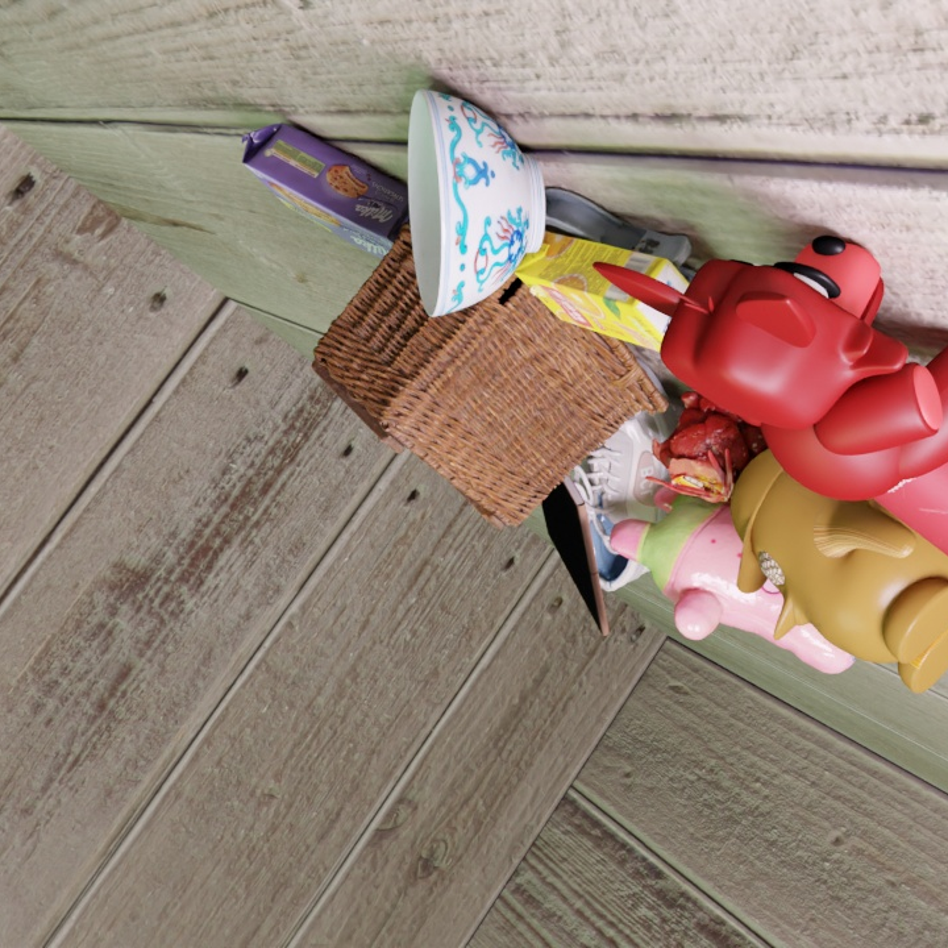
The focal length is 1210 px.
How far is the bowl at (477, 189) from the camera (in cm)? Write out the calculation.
Endpoints: (440, 92), (440, 317)
Actual size ≈ 14.8 cm
Apparent size = 317 - 92 = 225 px
Depth = focal length * actual size / apparent size = 1210 * 14.8 / 225 = 79.6 cm
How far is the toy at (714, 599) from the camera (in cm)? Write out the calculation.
Endpoints: (680, 498), (830, 674)
Actual size ≈ 20.3 cm
Apparent size = sqrt((830 - 680)^2 + (674 - 498)^2) = 231 px
Depth = focal length * actual size / apparent size = 1210 * 20.3 / 231 = 106.3 cm
